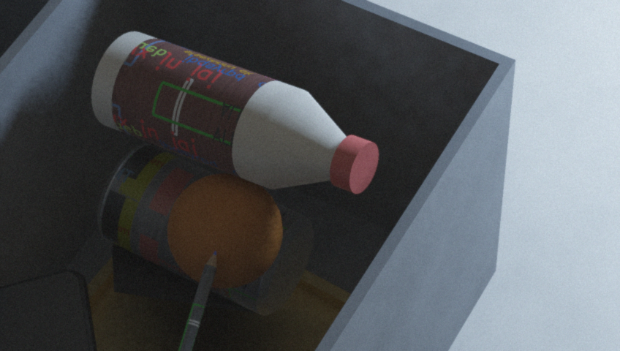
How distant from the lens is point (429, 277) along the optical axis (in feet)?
3.31

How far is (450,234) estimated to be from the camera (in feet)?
3.32

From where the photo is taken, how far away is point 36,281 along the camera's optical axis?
0.99 meters

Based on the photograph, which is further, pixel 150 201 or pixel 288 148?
pixel 150 201

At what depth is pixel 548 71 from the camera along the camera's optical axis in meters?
1.26

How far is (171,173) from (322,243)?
0.15 meters

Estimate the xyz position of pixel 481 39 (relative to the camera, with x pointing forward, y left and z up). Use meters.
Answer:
(1.284, -0.126, 0.099)

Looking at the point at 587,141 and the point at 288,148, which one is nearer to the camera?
the point at 288,148

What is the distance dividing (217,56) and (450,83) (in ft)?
0.59

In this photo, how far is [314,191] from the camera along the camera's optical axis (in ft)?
3.93

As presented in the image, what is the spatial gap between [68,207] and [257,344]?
15.2cm

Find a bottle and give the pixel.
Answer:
(225, 116)

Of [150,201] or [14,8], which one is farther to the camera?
[14,8]

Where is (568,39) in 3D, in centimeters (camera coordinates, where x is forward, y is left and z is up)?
(128.1, -18.9, 10.0)

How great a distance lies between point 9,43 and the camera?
4.215 ft

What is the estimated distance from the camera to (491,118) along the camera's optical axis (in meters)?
0.99

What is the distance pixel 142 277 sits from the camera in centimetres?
108.6

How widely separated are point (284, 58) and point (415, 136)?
9.5cm
